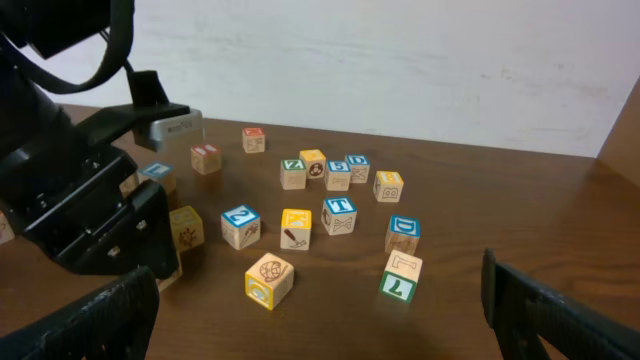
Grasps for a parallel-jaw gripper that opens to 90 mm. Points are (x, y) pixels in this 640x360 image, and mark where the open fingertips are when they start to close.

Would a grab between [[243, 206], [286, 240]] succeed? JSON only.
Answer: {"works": false, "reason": "slips"}

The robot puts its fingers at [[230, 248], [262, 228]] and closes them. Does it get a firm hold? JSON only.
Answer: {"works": true}

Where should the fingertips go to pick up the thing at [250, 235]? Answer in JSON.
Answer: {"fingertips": [[213, 242], [266, 226]]}

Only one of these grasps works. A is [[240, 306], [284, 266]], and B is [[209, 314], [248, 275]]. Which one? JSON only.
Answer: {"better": "A", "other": "finger_hits_object"}

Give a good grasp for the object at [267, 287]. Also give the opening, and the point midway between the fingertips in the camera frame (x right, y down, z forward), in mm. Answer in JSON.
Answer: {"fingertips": [[267, 322], [295, 270]], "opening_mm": 60, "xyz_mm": [-30, 101, 282]}

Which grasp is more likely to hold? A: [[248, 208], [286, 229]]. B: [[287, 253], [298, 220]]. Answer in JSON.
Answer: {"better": "B", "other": "finger_hits_object"}

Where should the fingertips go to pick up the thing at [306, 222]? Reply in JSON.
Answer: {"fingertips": [[271, 234], [318, 238]]}

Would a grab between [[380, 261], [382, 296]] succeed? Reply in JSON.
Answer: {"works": true}

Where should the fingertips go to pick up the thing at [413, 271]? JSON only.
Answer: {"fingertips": [[372, 272], [425, 293]]}

